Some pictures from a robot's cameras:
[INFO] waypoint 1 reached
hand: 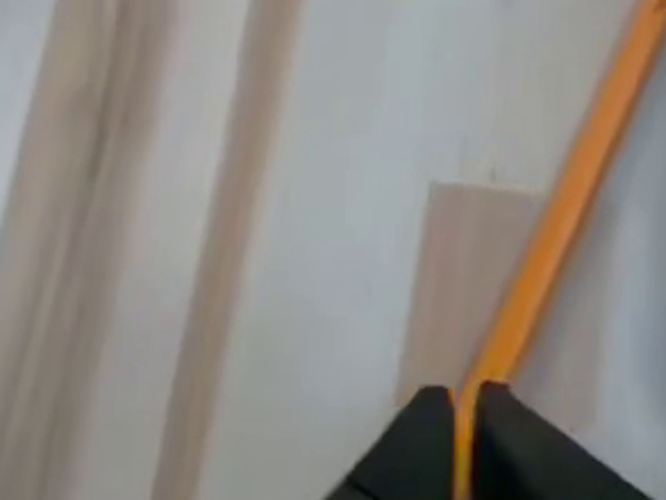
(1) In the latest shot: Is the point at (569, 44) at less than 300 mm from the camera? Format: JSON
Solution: {"value": true}
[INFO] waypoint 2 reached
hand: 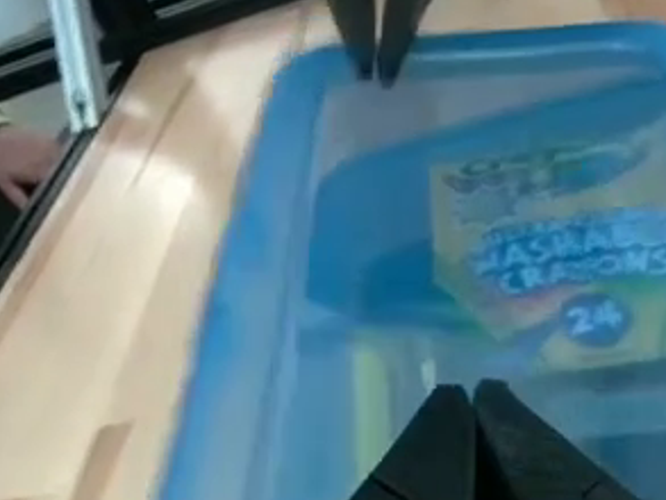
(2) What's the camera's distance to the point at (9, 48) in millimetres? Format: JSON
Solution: {"value_mm": 658}
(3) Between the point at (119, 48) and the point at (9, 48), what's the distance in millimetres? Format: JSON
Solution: {"value_mm": 140}
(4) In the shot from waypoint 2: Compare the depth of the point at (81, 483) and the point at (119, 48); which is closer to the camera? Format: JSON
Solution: {"value": "point at (81, 483)"}
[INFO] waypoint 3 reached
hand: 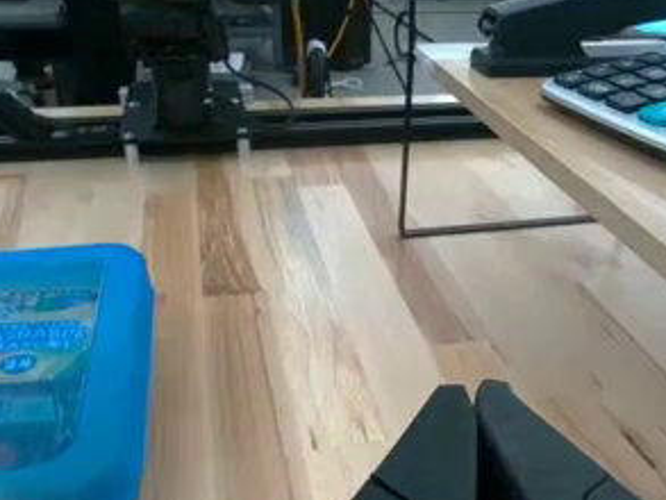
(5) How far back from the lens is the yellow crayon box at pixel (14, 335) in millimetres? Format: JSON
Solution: {"value_mm": 364}
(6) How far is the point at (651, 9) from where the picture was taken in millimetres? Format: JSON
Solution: {"value_mm": 436}
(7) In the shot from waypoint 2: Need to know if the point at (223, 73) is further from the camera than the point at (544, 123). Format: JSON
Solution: {"value": true}
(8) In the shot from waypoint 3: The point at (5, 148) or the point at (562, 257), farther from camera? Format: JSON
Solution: {"value": "point at (5, 148)"}
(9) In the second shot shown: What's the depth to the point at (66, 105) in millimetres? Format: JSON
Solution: {"value_mm": 522}
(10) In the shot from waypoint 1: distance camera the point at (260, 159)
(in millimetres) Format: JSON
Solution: {"value_mm": 153}
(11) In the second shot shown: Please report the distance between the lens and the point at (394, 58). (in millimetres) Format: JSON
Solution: {"value_mm": 209}
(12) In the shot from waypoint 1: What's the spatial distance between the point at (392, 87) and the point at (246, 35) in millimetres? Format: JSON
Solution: {"value_mm": 34}
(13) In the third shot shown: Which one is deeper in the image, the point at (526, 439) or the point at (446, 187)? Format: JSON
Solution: {"value": "point at (446, 187)"}
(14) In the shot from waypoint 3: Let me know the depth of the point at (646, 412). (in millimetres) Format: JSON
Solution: {"value_mm": 384}
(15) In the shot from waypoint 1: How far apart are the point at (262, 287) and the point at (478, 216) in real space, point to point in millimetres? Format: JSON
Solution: {"value_mm": 45}
